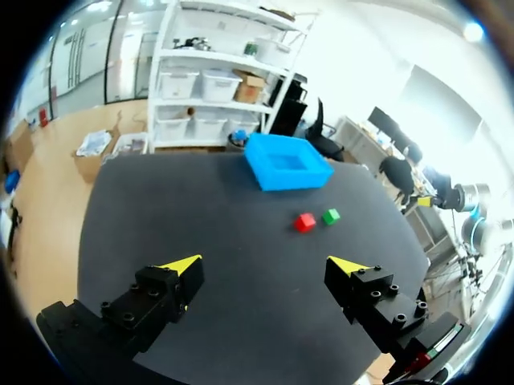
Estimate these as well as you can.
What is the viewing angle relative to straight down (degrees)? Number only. 47
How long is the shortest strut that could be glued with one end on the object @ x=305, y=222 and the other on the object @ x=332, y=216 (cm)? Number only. 6.5
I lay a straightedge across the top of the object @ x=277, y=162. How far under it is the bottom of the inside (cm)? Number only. 6.7
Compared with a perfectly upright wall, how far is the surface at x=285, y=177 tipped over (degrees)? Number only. 0
